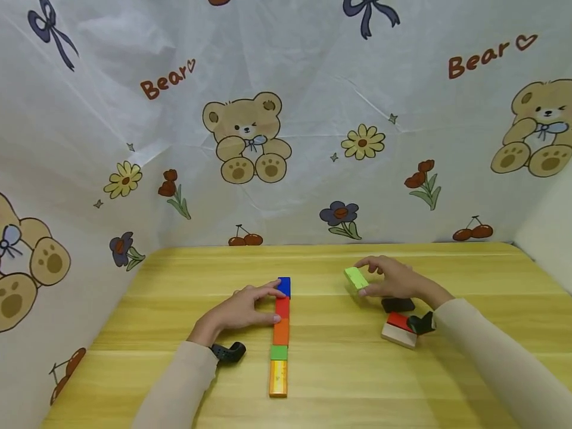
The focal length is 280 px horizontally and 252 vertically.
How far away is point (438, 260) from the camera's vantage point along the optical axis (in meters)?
0.654

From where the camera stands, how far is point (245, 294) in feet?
1.893

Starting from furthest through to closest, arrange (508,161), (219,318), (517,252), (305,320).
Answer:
(517,252), (508,161), (305,320), (219,318)

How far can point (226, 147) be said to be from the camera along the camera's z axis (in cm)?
60.7

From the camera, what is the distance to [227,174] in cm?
65.6

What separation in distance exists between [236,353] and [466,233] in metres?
0.675

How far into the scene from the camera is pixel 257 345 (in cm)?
53.1

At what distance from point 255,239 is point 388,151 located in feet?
1.377

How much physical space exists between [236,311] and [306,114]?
46.4 cm

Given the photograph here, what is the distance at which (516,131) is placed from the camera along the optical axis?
600 mm

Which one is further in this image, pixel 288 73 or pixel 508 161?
pixel 508 161

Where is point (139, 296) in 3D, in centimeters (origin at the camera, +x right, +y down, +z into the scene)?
(-33.9, 20.9, 63.7)

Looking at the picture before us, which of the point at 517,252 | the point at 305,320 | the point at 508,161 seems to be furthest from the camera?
the point at 517,252

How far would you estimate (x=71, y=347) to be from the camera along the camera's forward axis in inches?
18.83

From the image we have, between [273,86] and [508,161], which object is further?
[508,161]

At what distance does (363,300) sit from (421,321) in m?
0.148

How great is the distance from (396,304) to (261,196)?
40.9 centimetres

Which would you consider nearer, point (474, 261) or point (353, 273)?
point (353, 273)

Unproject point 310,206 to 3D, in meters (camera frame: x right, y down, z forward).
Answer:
(0.061, -0.022, 0.712)

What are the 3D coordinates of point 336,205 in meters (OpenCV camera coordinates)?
(0.128, -0.025, 0.705)

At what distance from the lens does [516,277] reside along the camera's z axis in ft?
2.035

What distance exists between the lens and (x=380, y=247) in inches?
30.25

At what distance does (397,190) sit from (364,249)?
7.91 inches
